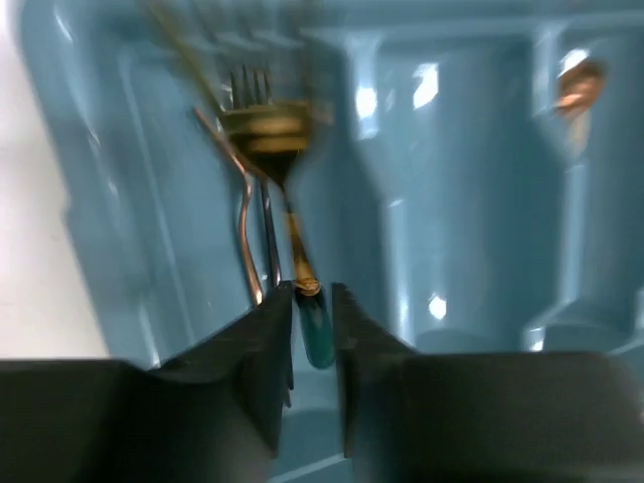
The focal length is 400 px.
1. How much distance separates the camera from the gold metal fork near 267,126? [metres]
0.219
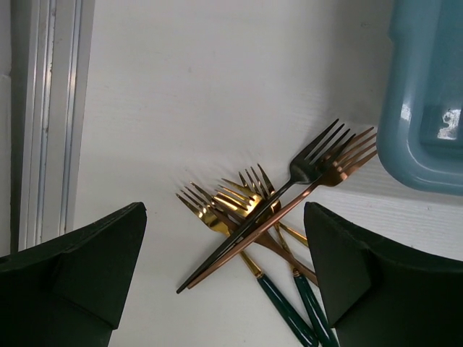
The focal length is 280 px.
2. How much distance separates the camera from the metal rail near 43,122? [metres]
0.306
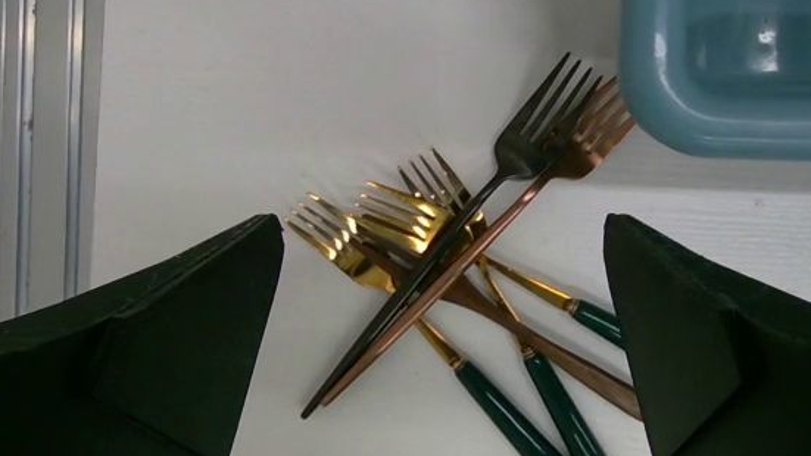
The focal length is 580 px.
3. How much distance separates the camera from the metal rail near 44,53? [metres]
0.318
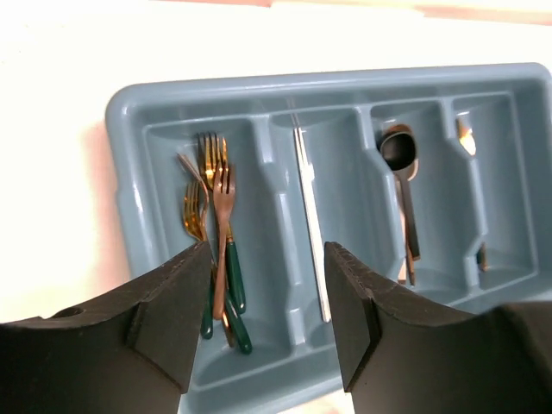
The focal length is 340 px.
4. How much distance separates the camera from the spoons near 401,172? [metres]
0.398
